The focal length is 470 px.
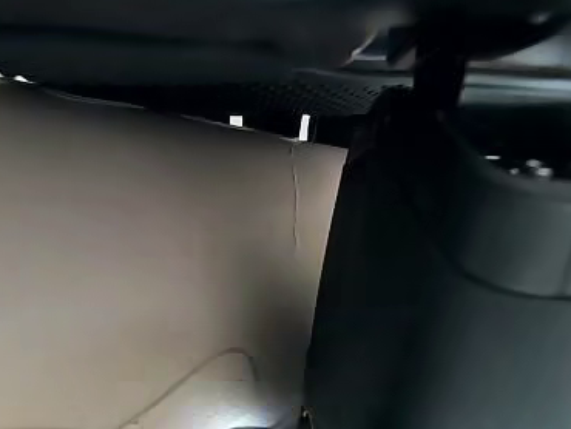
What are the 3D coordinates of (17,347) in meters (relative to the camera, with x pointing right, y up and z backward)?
(-0.043, -0.021, -0.071)

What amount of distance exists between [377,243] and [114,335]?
4.5 cm

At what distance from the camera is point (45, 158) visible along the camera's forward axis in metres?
0.076

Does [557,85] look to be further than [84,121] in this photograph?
No

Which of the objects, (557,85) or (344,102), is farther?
(344,102)

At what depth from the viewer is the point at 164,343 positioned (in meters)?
0.077

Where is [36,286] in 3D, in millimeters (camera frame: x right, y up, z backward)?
(-40, -12, -72)

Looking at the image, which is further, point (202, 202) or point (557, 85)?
point (202, 202)

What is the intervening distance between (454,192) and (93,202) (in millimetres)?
56

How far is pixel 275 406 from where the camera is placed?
3.37 inches

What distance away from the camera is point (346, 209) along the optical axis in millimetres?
72

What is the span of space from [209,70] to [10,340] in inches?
2.08

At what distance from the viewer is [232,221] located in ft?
0.276

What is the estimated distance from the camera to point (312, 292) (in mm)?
88

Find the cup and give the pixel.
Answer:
(96, 293)

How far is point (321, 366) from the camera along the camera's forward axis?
3.16 inches

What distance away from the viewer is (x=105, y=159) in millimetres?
79

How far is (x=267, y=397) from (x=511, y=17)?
0.226 ft
